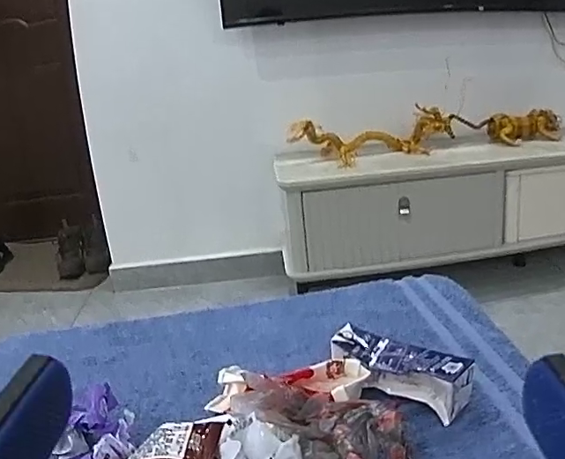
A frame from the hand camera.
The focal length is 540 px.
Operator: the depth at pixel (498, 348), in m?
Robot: About 0.508 m from the camera.
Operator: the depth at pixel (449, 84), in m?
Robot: About 1.626 m from the camera.
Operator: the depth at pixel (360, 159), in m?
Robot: About 1.512 m from the camera.
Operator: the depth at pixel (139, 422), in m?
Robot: About 0.472 m from the camera.
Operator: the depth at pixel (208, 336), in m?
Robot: About 0.604 m from the camera.
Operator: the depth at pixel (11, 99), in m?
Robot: About 2.177 m from the camera.
